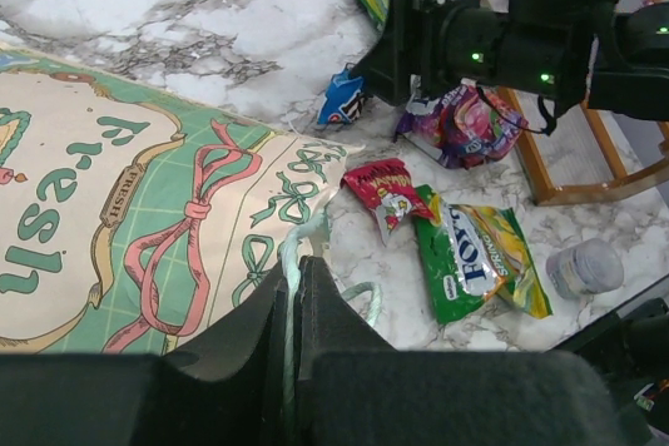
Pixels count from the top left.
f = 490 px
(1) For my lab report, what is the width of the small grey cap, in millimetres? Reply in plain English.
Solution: 75 millimetres, roughly.
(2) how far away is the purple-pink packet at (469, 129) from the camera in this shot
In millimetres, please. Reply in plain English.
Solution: Estimated at 532 millimetres.
